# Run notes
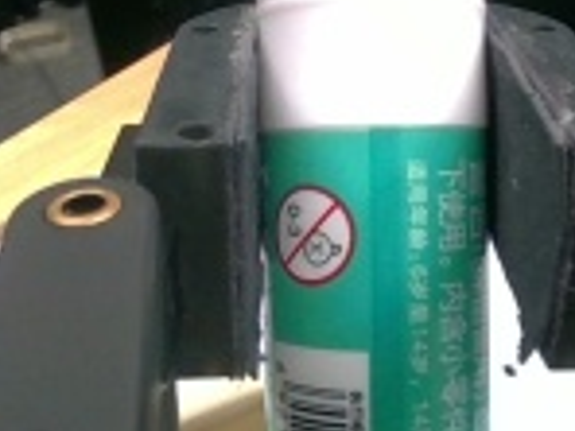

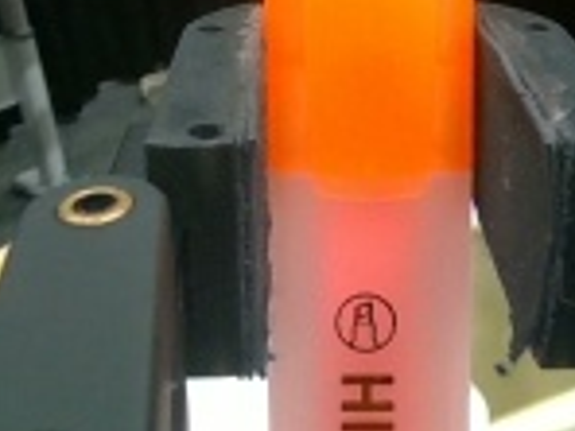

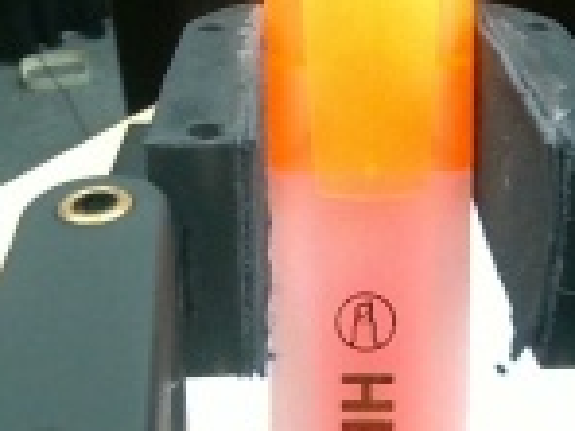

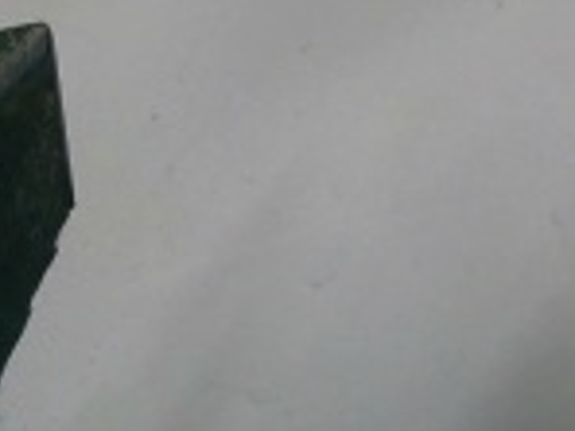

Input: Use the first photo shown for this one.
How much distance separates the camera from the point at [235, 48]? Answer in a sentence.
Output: Seen from the camera, the point at [235, 48] lies at a depth of 0.099 m.
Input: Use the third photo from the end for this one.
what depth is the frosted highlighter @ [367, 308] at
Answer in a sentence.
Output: The photo places the frosted highlighter @ [367, 308] at a depth of 0.089 m.
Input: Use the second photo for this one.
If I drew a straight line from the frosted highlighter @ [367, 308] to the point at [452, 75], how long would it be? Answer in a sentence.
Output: As the crow flies, the frosted highlighter @ [367, 308] to the point at [452, 75] is 0.026 m.
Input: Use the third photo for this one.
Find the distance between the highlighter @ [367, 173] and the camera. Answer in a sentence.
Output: The distance from the camera to the highlighter @ [367, 173] comes out to 0.085 m.
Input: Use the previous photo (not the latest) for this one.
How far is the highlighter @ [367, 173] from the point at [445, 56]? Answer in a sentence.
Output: The direct distance between the highlighter @ [367, 173] and the point at [445, 56] works out to 0.014 m.
